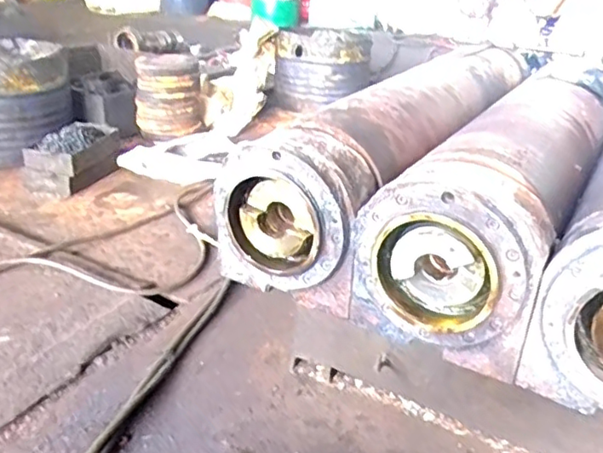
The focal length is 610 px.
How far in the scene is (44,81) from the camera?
2102 millimetres

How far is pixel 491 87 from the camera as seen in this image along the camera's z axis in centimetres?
125.4

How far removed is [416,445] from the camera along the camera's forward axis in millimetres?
1192

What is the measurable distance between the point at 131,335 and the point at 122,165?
91.9cm

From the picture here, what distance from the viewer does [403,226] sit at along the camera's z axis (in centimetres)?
70.5

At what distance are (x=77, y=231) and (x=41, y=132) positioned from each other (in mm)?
589

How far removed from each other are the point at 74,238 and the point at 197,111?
0.816 metres

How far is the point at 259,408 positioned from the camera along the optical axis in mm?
1270

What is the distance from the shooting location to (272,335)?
57.57 inches

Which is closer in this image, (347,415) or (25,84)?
(347,415)

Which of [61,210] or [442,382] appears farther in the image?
[61,210]

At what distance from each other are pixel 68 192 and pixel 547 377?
5.531 ft

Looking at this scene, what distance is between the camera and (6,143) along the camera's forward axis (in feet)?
6.992

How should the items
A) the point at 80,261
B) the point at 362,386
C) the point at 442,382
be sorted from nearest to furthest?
the point at 442,382, the point at 362,386, the point at 80,261

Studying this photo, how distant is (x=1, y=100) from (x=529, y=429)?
73.22 inches

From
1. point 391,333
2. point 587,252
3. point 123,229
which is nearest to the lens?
point 587,252

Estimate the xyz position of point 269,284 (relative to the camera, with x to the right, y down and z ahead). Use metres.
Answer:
(-0.046, 0.084, 0.880)

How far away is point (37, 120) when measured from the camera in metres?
2.090

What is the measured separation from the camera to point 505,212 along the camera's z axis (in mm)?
662

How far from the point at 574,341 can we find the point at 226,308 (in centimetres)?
99.1

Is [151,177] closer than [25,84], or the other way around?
[25,84]

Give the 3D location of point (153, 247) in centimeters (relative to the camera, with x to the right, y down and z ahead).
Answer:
(-43.4, 6.1, 178.8)

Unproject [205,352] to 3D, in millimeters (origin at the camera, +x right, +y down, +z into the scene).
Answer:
(-222, 292, 1413)
